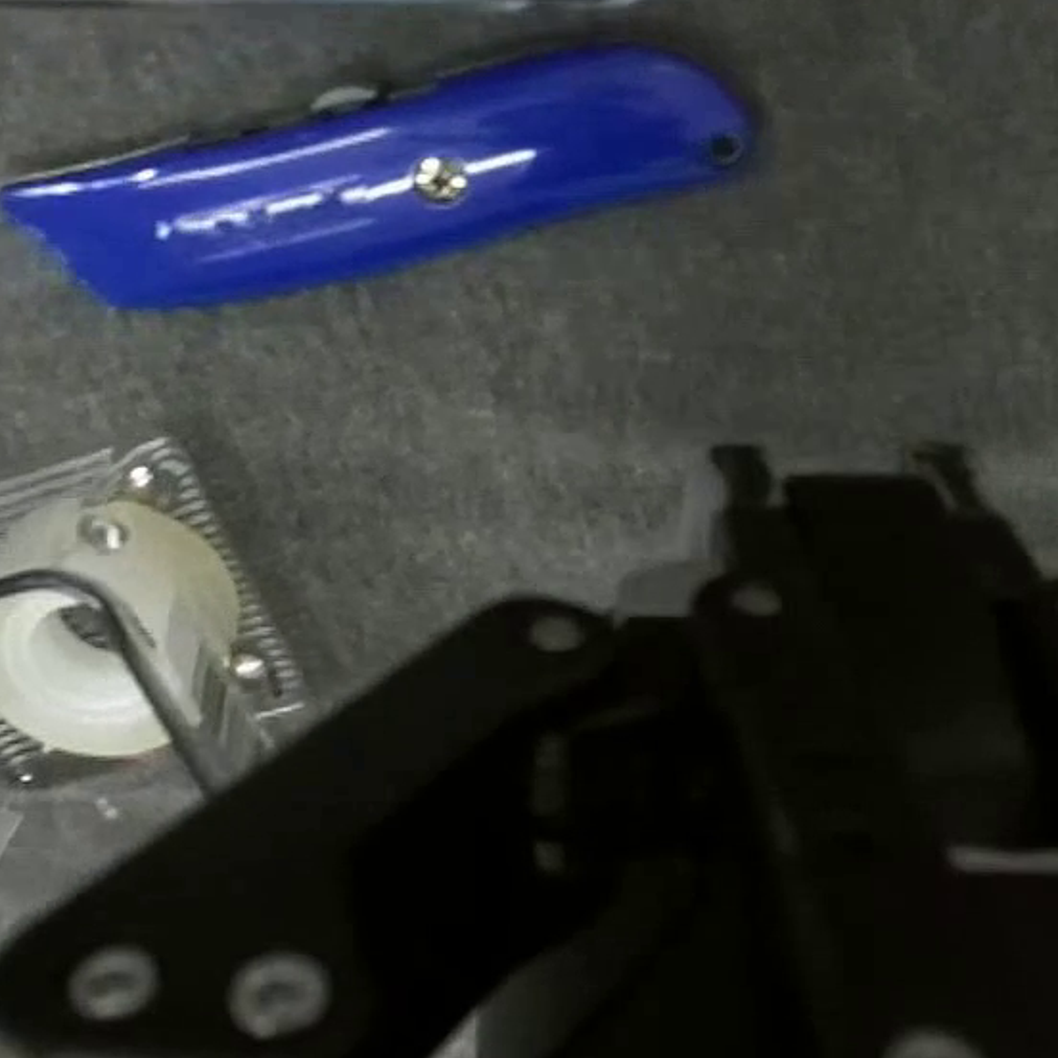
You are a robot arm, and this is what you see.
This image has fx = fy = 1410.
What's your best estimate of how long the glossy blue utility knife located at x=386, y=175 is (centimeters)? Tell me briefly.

At its longest, the glossy blue utility knife located at x=386, y=175 measures roughly 13.3 cm.

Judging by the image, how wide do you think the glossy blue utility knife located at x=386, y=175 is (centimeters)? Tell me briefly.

The width of the glossy blue utility knife located at x=386, y=175 is 3.1 cm.

